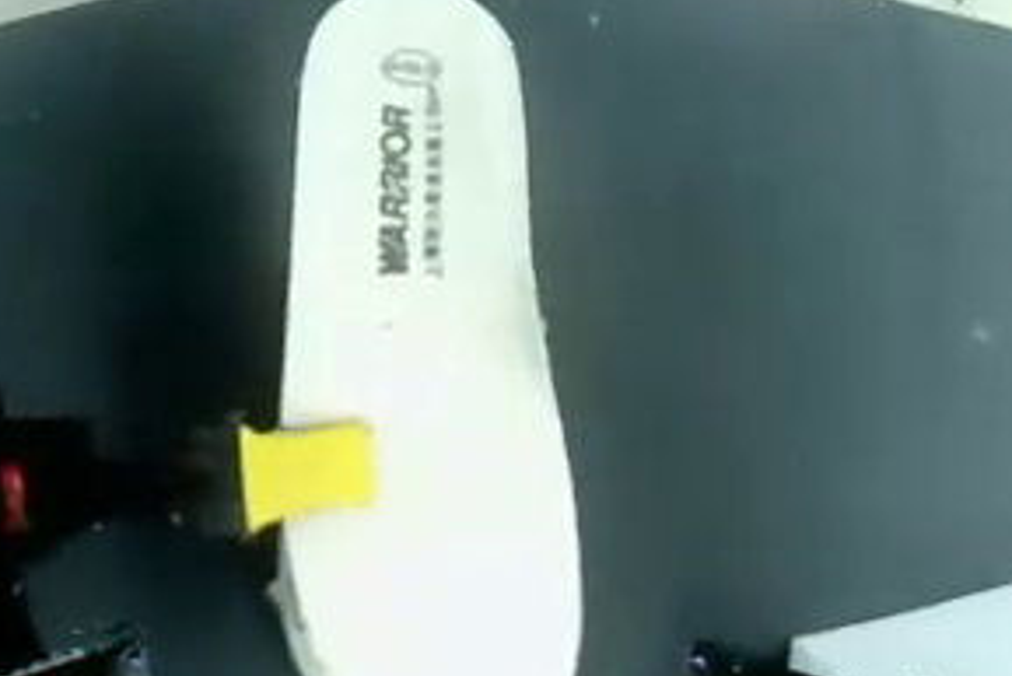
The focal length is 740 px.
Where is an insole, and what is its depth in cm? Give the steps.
Position in the image: (428, 600)
Edges: (285, 383), (551, 383)
Apparent span = 551 - 285 = 266 px
Actual span ~ 7.4 cm
Depth = focal length * actual span / apparent span = 740 * 7.4 / 266 = 20.6 cm
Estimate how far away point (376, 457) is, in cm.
19.9
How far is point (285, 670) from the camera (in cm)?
38.9
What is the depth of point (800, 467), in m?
0.37
